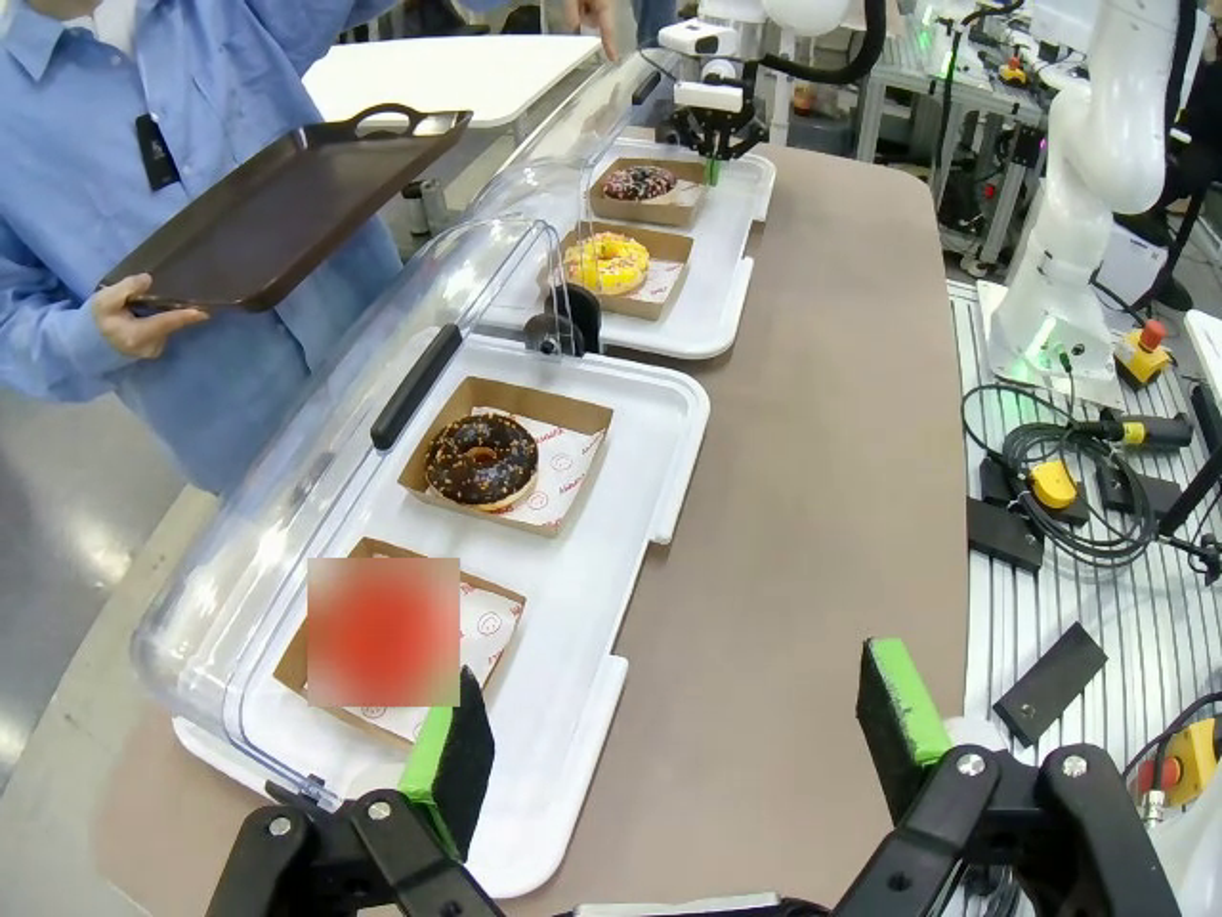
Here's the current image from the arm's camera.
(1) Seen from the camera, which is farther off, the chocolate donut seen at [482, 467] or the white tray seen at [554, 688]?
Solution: The chocolate donut is further.
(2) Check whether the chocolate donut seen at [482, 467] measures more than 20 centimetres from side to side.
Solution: Nope
